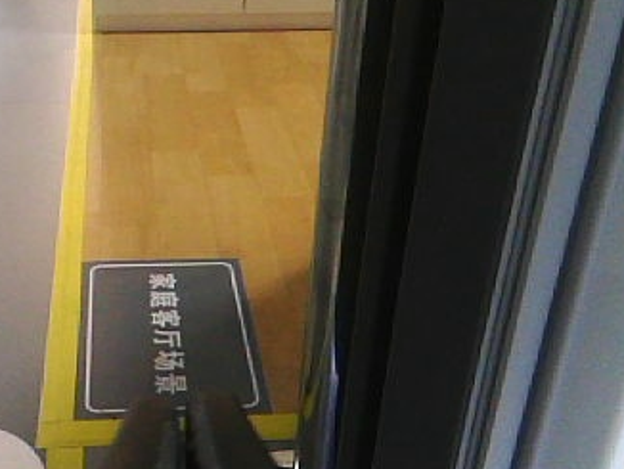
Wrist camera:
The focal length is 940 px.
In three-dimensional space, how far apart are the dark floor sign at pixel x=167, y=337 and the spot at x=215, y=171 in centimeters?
about 66 centimeters
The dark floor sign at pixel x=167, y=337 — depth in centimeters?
about 167 centimeters
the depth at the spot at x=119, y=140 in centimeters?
about 234 centimeters
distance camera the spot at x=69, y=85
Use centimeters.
about 264 centimeters
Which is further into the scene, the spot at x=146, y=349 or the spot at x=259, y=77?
the spot at x=259, y=77
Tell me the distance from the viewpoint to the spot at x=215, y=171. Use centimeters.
about 224 centimeters
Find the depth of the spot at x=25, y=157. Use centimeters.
about 224 centimeters
